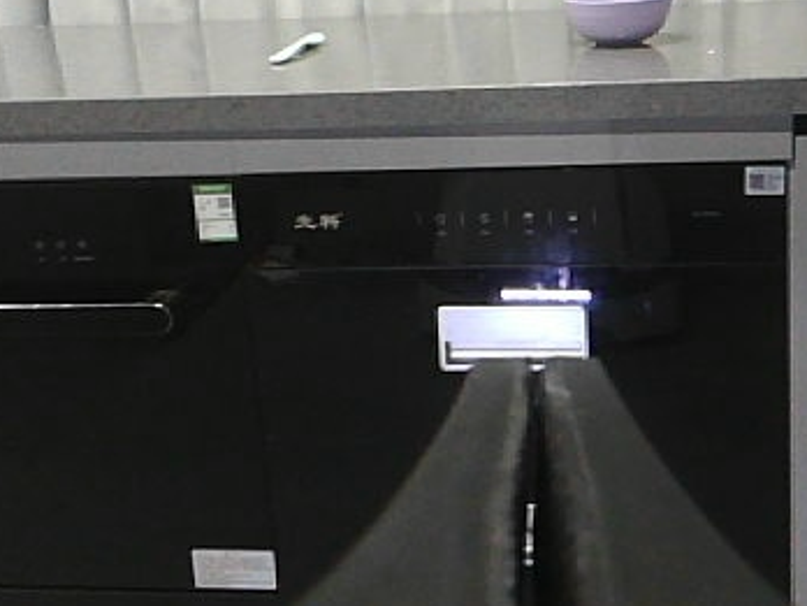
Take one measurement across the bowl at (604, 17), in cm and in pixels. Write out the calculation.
Actual span ≈ 11.2 cm
Opposite edges: (569, 17), (664, 17)
Apparent span = 664 - 569 = 95 px
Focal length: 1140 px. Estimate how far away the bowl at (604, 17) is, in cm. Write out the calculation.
Depth = focal length · actual span / apparent span = 1140 · 11.2 / 95 = 134.4 cm
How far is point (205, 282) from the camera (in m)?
1.272
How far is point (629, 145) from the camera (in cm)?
117.4
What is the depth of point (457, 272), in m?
1.237
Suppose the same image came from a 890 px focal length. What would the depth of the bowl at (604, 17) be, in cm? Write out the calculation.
Depth = focal length · actual span / apparent span = 890 · 11.2 / 95 = 104.9 cm
